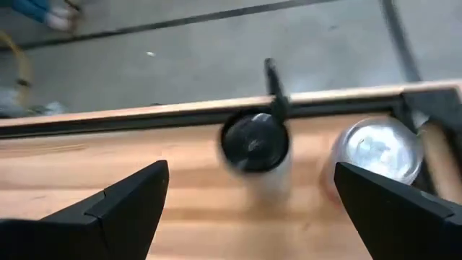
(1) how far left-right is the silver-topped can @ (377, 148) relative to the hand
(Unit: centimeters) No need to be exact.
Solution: 10 centimeters to the right
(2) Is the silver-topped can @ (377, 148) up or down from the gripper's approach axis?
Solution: down
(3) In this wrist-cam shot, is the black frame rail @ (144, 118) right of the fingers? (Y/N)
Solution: N
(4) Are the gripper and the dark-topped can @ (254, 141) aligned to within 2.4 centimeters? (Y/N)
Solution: Y
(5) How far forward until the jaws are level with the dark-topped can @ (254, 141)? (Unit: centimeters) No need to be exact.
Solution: approx. 6 centimeters
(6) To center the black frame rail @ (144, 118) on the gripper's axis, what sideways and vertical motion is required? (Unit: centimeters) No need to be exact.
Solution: 16 centimeters to the left and 6 centimeters down
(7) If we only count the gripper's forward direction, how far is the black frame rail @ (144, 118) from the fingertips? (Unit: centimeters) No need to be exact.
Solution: approx. 27 centimeters
